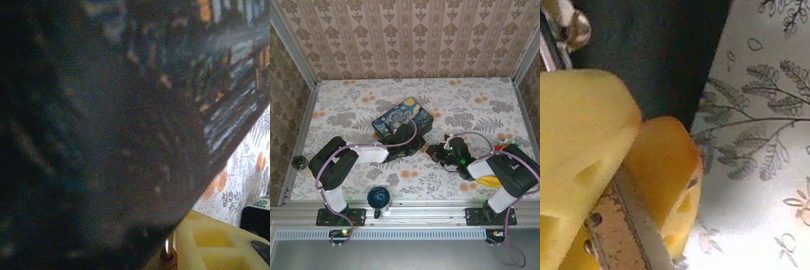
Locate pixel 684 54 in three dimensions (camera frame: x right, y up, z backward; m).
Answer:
(0.003, 0.026, -0.160)

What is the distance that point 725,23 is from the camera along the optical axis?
15.7 cm

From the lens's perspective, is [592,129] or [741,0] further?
[741,0]

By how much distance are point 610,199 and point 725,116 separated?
0.080 meters

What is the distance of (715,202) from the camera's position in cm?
17.8

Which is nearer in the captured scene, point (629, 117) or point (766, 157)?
point (629, 117)

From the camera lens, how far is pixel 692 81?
0.557ft

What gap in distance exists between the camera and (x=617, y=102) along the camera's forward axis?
88 mm

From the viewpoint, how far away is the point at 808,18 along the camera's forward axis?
123 mm

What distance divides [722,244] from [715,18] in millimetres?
79

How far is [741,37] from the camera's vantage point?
0.150m

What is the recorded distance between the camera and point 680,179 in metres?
0.109

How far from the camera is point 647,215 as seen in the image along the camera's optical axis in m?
0.096

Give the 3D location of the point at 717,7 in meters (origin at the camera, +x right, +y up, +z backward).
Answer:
(0.013, 0.039, -0.151)

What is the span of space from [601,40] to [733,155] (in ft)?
0.187

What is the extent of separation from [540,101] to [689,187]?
0.042m

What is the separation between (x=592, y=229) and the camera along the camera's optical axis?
0.092 meters

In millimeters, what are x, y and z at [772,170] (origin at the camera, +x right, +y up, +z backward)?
(28, -10, -145)

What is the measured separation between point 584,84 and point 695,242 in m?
0.122

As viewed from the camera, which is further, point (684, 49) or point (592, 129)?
point (684, 49)
